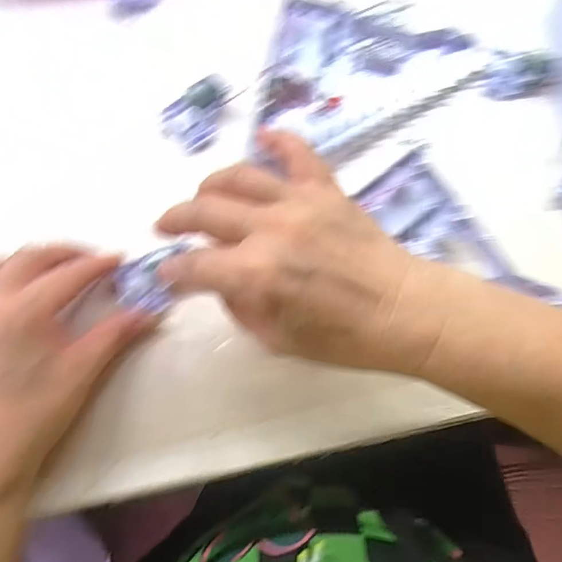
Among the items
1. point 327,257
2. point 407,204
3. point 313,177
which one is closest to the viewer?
point 327,257

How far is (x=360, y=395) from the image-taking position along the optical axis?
0.276 m

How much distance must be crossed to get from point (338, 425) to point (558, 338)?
133 millimetres

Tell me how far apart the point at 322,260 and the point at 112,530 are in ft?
2.380

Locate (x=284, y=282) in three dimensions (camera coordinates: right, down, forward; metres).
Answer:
(0.001, 0.001, 0.180)

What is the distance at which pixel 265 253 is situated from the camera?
0.600ft

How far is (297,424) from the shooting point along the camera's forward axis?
0.899 feet

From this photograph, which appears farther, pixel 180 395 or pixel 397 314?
pixel 180 395

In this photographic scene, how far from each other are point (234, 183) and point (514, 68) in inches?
10.42

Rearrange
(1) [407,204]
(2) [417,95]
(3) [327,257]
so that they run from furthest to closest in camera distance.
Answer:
(2) [417,95] > (1) [407,204] > (3) [327,257]

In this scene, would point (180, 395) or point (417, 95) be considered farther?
point (417, 95)

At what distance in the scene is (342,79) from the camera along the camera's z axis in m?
0.330

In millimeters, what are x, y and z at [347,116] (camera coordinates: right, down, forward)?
(47, -116, 321)

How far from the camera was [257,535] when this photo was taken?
0.302 meters

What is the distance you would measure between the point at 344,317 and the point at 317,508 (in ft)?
0.626

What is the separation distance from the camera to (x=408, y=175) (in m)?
0.295

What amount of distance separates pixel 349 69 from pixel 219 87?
9.5 cm

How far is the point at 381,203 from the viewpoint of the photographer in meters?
0.290

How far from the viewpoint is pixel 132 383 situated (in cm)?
26.9

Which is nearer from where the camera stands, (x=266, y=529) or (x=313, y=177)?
(x=313, y=177)

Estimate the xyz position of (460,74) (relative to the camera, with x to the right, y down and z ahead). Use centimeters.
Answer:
(13.2, -15.1, 33.3)

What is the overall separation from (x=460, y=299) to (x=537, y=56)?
0.252 meters

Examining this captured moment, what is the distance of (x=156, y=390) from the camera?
27.3cm
